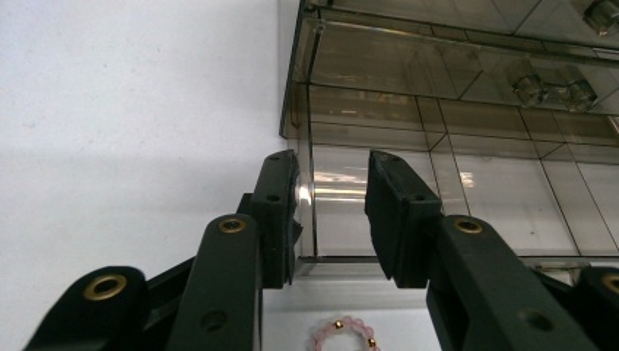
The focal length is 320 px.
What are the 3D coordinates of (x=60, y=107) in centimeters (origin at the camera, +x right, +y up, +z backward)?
(-12.1, 3.3, -15.3)

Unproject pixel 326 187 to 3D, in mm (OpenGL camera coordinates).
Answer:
(8, -6, -155)

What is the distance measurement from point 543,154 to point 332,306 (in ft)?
0.530

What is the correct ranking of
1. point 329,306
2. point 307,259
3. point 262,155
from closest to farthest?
1. point 307,259
2. point 329,306
3. point 262,155

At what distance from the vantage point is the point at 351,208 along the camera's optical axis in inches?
5.96

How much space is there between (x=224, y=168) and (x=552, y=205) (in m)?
0.178

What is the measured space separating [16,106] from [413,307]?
0.204 m

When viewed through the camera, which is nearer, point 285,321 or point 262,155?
point 285,321

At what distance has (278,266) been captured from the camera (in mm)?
78

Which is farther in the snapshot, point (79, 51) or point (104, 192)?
point (79, 51)

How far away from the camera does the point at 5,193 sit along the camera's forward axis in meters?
0.128

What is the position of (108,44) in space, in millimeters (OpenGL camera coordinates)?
(-114, 74, -178)

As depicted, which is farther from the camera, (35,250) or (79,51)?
(79,51)

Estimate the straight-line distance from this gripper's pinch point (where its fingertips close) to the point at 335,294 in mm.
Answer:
44

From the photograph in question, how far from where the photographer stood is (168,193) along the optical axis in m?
0.140

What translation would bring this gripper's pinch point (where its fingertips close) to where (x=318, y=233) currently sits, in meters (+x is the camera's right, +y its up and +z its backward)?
(-0.005, -0.018, -0.029)

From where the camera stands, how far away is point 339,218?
0.148 meters

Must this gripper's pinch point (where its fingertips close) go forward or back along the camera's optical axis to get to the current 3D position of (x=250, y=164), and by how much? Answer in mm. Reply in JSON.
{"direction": "forward", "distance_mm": 42}

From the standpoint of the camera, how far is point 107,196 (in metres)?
0.135

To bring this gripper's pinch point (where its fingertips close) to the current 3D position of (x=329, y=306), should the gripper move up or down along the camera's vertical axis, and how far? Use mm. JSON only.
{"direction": "down", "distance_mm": 45}

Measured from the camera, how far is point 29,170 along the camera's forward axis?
0.135 metres

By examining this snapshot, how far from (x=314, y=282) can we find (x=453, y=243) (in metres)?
0.080

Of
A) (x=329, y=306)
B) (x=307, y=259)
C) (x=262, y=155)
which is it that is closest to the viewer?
(x=307, y=259)

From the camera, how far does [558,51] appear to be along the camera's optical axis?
126 millimetres

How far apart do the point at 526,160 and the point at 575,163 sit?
1.39 inches

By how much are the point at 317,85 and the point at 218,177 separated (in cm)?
6.2

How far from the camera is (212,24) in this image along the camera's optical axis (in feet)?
0.661
